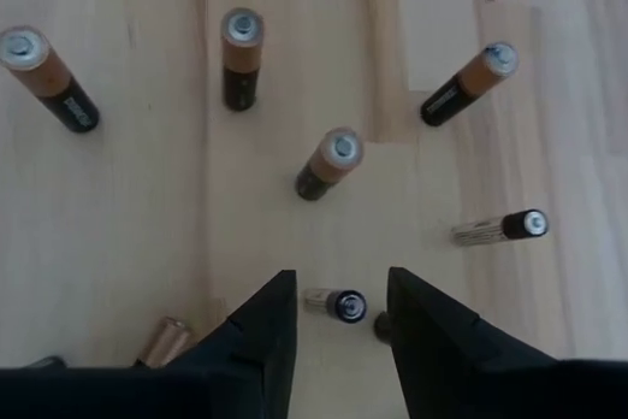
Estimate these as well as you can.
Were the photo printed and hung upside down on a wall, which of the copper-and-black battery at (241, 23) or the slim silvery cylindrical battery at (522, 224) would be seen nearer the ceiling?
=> The slim silvery cylindrical battery.
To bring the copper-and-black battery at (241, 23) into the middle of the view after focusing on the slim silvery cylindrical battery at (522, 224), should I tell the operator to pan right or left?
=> Left.
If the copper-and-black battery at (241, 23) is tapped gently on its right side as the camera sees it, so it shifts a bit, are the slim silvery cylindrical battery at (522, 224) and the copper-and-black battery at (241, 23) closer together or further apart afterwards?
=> Further apart.
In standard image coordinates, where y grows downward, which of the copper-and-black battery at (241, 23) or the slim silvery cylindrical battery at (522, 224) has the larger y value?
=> The slim silvery cylindrical battery.
